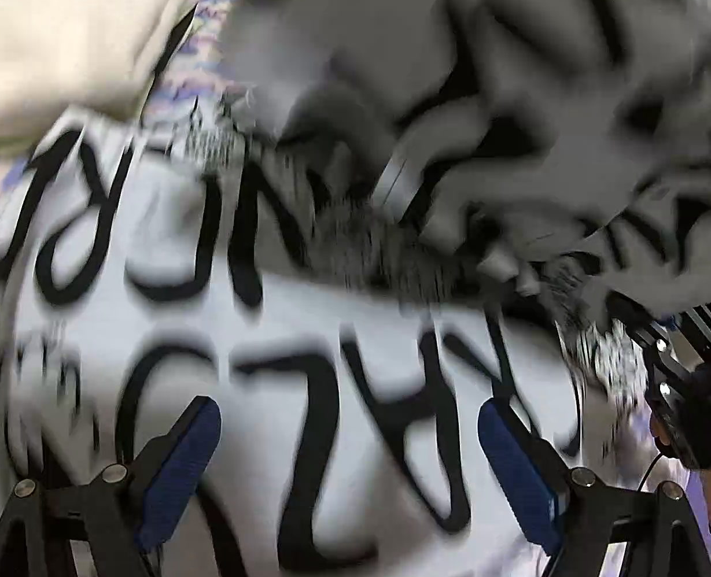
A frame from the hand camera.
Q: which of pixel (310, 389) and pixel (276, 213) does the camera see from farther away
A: pixel (276, 213)
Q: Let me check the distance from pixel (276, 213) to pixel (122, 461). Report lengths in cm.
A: 14.8 cm
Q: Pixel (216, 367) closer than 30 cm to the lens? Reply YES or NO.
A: YES
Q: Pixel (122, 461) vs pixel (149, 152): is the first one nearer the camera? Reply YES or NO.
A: YES
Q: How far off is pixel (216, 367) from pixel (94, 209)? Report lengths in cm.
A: 10.5 cm
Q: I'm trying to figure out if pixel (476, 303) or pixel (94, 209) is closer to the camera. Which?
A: pixel (94, 209)
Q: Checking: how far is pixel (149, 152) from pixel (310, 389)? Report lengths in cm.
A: 16.0 cm
